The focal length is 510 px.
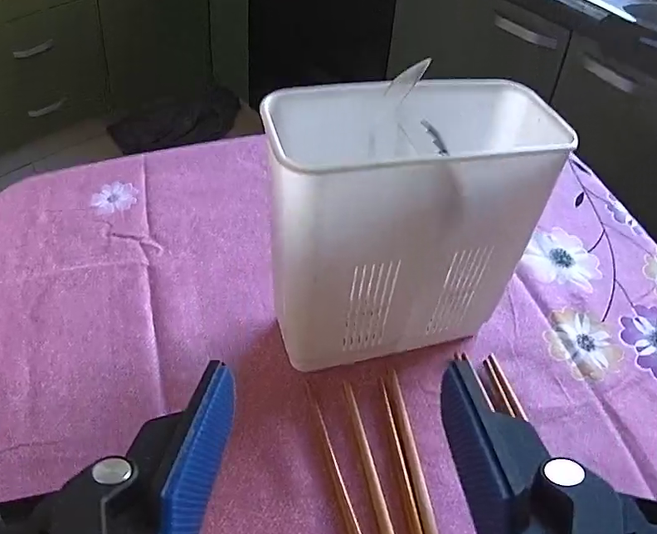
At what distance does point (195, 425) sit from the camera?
0.098 meters

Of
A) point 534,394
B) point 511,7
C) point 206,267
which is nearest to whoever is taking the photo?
point 534,394

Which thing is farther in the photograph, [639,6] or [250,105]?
[250,105]

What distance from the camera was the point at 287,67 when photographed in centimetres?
143.7

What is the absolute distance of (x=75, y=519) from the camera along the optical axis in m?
0.068

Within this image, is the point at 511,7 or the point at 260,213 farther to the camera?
the point at 511,7

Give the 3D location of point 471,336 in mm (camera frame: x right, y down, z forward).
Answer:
(98, 48, 338)

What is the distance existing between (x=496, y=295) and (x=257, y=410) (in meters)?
0.160

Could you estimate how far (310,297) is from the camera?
25.1 cm

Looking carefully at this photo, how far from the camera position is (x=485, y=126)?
268 millimetres

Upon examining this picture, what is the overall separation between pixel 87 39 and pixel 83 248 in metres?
1.423

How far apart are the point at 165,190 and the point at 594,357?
36.8 centimetres

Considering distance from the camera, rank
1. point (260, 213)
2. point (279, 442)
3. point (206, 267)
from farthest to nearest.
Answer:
1. point (260, 213)
2. point (206, 267)
3. point (279, 442)

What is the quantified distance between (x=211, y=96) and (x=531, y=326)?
176.6cm

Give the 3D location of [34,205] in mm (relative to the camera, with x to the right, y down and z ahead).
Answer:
(-263, -53, 400)

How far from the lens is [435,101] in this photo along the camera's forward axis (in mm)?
252

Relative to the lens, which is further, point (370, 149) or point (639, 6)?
point (639, 6)

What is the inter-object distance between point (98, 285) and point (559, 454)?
0.334 metres

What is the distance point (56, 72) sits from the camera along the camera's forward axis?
1.436 meters

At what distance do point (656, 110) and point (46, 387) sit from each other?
2.716ft

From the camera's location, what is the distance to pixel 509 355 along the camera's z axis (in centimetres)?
32.8

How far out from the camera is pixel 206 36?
172.5 cm

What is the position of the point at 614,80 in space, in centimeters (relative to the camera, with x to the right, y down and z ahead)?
(45.0, -28.9, 67.4)
